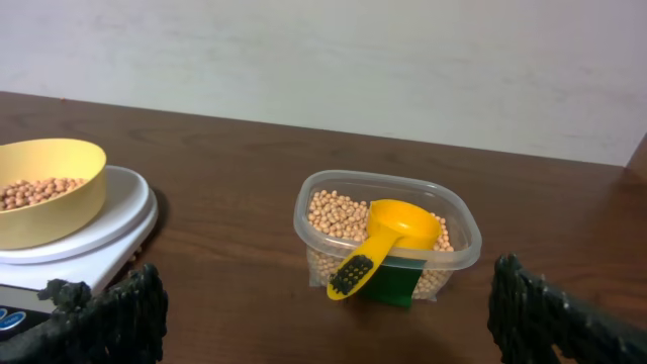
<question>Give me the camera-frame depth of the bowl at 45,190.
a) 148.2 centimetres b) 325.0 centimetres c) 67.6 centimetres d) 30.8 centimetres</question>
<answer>d</answer>
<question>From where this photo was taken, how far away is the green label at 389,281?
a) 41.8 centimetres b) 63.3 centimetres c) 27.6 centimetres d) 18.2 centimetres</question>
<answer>c</answer>
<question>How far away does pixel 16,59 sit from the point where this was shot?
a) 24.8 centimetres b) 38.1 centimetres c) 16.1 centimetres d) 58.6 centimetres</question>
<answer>d</answer>
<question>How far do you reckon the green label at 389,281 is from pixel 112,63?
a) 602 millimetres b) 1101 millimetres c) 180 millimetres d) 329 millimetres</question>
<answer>a</answer>
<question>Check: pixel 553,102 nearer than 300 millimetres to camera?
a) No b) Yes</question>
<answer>a</answer>
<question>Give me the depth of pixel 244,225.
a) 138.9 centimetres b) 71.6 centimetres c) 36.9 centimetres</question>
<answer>c</answer>
